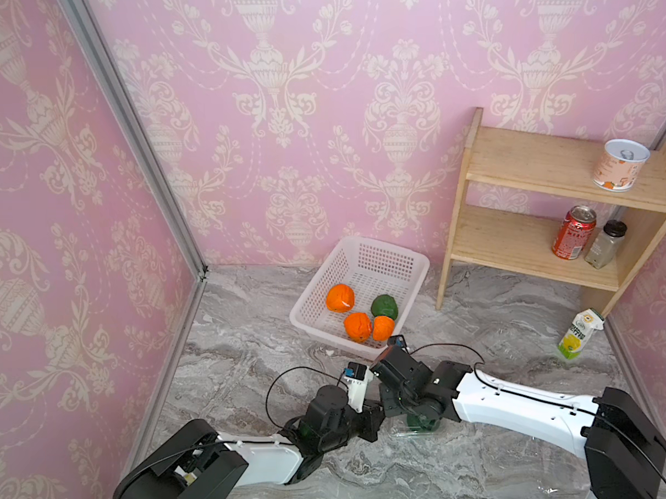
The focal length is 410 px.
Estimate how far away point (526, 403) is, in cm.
51.9
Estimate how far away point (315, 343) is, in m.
1.06
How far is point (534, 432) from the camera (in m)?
0.52
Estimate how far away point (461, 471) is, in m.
0.86
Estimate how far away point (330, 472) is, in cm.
85.6
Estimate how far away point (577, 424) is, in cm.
47.4
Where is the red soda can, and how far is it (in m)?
(570, 239), 0.898 m
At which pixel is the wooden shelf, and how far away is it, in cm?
(574, 245), 90.4 cm
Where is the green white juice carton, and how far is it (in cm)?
(585, 324), 93.5 cm
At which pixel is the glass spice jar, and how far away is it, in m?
(601, 253), 0.898 m
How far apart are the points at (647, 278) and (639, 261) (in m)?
0.26
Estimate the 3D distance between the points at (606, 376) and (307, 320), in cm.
75.3
